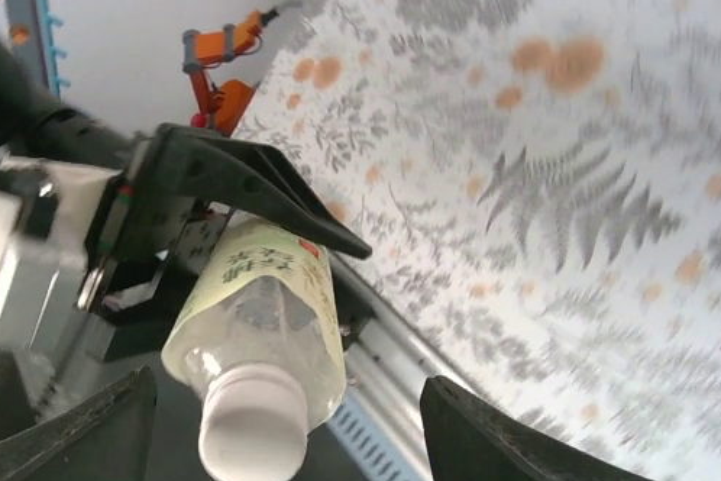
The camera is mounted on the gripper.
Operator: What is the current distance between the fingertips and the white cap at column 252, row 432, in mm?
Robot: 18 millimeters
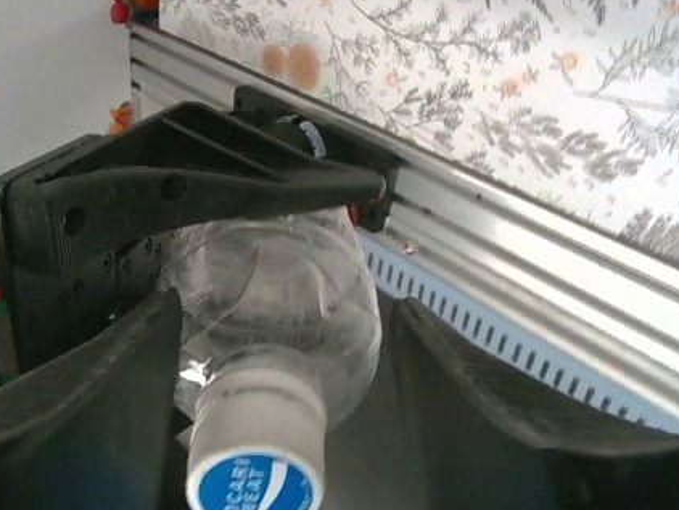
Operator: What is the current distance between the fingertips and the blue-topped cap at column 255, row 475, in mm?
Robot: 39 millimeters
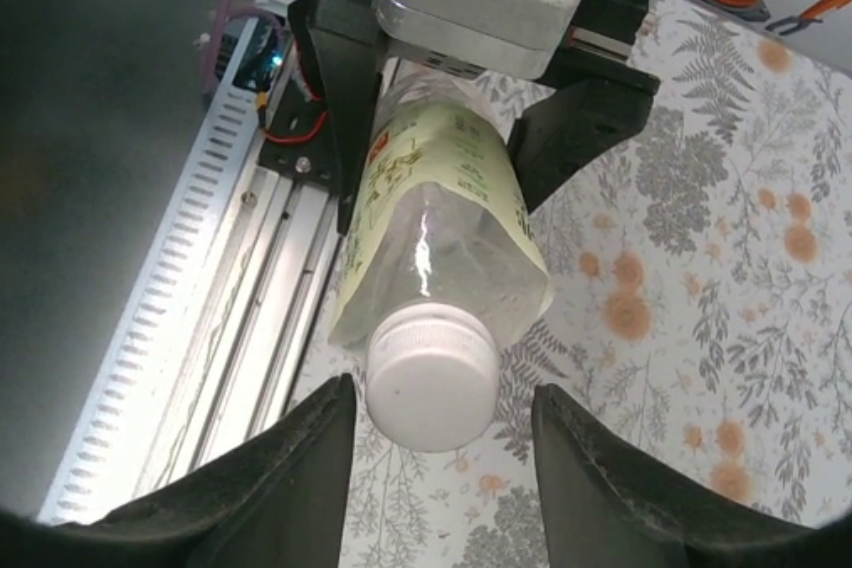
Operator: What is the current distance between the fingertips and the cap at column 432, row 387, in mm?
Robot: 8 millimeters
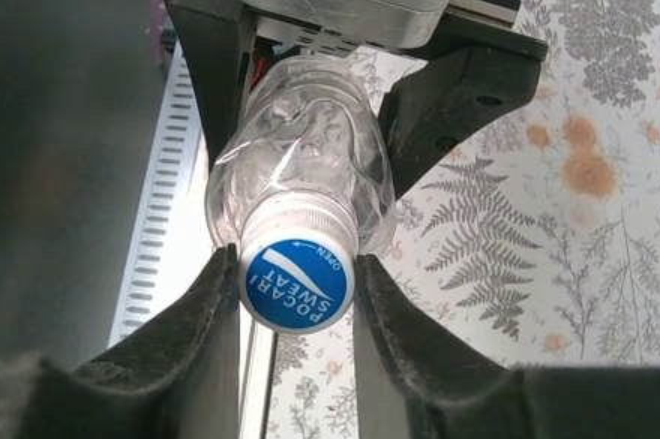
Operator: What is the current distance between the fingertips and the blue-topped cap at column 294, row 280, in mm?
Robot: 10 millimeters
